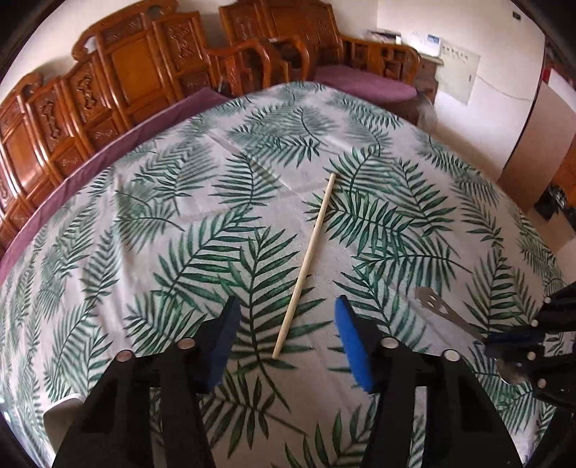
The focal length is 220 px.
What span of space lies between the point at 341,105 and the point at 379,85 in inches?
23.95

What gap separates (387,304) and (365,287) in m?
0.023

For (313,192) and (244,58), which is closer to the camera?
(313,192)

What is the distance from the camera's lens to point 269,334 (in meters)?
0.153

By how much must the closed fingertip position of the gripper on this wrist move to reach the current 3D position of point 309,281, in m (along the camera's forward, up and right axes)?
(0.044, 0.006, 0.017)

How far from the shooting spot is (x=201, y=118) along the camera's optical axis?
359 mm

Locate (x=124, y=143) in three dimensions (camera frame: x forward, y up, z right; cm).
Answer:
(61.2, 39.2, -62.8)

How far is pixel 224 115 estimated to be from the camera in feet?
1.161

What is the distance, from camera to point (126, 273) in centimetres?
18.6

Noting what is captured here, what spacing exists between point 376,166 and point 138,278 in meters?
0.298

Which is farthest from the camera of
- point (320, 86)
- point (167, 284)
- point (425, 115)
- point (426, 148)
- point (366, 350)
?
point (425, 115)

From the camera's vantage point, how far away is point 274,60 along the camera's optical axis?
423 mm

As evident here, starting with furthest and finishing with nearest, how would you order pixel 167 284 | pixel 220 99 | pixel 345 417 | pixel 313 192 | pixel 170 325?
pixel 220 99 > pixel 313 192 > pixel 167 284 > pixel 170 325 > pixel 345 417

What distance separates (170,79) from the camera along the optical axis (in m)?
0.674

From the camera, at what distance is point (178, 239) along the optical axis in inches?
8.05

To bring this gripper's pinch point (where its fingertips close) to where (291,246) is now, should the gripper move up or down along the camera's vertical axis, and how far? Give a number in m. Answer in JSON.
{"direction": "up", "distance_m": 0.033}

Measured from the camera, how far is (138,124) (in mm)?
720

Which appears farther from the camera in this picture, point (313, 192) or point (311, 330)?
point (313, 192)

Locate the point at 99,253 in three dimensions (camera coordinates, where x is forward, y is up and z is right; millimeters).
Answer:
(202, -11, -235)

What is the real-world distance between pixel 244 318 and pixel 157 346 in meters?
0.082

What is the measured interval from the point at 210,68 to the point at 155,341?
3.560 feet

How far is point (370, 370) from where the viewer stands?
65 mm

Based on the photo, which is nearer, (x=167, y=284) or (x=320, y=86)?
(x=167, y=284)

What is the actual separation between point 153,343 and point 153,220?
140mm

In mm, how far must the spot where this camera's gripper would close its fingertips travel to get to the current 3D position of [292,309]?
32

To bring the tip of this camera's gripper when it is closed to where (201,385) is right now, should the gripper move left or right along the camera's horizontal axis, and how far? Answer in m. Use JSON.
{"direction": "left", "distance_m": 0.029}

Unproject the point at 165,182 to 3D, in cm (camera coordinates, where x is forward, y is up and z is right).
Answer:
(25.9, 8.5, -16.5)
